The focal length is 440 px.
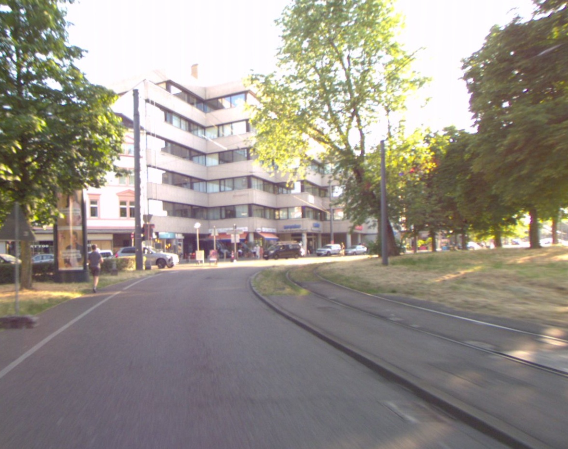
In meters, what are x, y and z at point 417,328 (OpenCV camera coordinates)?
(2.36, 2.00, 9.18)

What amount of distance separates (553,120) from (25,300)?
71.3 feet

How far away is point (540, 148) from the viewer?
21237 millimetres

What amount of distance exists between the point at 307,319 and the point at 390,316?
1.84 metres

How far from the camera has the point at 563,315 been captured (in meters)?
10.0

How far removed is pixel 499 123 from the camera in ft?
75.9

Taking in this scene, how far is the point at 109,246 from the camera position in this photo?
45.6m

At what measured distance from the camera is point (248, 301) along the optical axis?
13.4m

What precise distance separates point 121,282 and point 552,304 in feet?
49.7

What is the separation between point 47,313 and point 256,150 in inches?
1174

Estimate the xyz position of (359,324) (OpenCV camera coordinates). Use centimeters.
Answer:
(137, 205, 947)

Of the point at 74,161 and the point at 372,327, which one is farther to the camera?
the point at 74,161

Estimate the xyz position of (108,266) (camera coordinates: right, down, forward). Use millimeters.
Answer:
(-9990, 2317, 23058)

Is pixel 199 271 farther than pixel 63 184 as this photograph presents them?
Yes

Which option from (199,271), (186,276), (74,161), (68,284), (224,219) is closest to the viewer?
(74,161)

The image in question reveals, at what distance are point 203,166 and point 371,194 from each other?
3403 cm

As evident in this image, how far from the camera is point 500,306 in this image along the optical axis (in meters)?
10.9

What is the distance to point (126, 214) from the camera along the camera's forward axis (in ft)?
156

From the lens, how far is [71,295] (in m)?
13.2

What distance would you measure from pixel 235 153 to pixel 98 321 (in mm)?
59569

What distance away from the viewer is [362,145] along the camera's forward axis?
3337cm

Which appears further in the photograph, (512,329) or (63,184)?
(63,184)

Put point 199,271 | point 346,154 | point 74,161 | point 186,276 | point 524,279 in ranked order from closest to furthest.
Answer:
point 74,161, point 524,279, point 186,276, point 199,271, point 346,154
